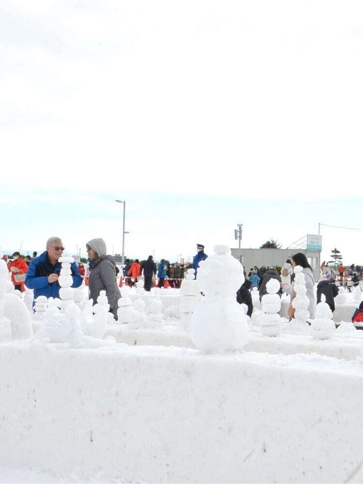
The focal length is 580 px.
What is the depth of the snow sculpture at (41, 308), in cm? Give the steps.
Edges: (42, 296), (38, 320)
Physical span ≈ 24.5 cm
Span in the image = √((42 − 38)² + (320 − 296)²) = 24 px
Depth = focal length × physical span / span in the image = 580 × 24.5 / 24 = 592.1 cm
